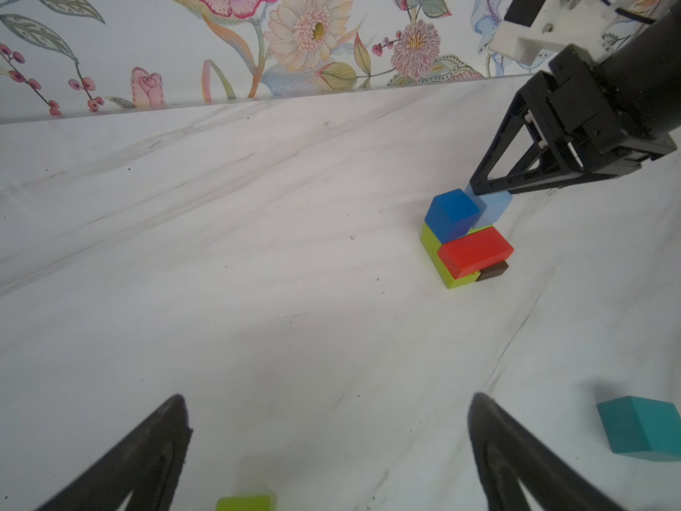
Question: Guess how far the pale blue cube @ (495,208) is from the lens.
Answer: Approximately 26.5 cm

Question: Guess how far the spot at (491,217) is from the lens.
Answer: Approximately 27.6 cm

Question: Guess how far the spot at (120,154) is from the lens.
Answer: Approximately 35.9 cm

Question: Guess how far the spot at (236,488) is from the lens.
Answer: Approximately 18.8 cm

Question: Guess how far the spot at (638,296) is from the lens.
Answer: Approximately 28.8 cm

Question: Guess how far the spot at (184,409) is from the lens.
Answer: Approximately 9.3 cm

